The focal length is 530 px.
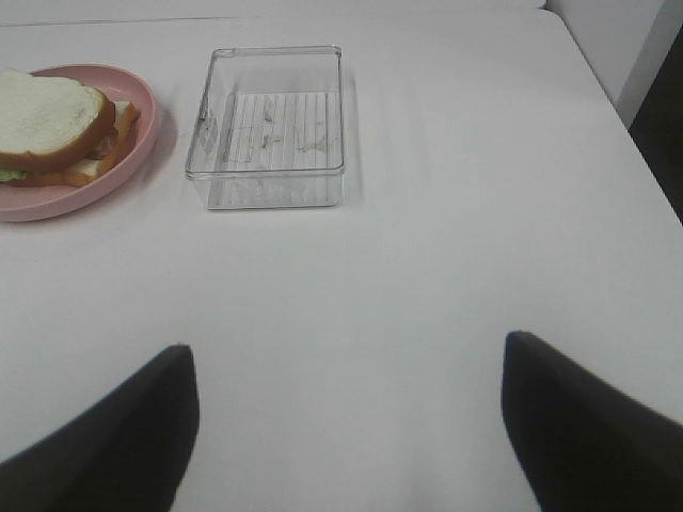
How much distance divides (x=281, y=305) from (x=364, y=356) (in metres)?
0.08

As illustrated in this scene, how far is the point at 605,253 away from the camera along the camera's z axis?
0.43 m

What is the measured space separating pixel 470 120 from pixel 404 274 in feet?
0.69

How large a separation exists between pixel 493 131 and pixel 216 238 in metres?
0.29

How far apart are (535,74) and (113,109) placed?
44.3 centimetres

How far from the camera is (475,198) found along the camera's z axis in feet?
1.56

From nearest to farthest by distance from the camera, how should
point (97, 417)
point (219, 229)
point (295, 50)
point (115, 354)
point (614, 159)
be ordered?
point (97, 417)
point (115, 354)
point (219, 229)
point (614, 159)
point (295, 50)

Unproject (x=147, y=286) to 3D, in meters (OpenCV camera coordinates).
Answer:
(-0.153, 0.039, 0.424)

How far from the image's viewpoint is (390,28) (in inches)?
26.08

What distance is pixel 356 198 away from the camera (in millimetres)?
480

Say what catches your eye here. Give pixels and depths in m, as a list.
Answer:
- sandwich (52, 126): 0.469 m
- plate (128, 159): 0.476 m

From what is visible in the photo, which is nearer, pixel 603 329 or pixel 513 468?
pixel 513 468

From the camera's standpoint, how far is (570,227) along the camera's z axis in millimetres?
452

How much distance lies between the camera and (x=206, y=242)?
45.1 centimetres

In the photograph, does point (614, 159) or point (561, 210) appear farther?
point (614, 159)

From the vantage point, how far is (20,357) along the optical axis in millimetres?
387

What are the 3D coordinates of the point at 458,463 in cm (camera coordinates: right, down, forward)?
(7.2, 14.0, 33.2)

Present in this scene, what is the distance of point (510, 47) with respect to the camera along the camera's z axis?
2.061 ft
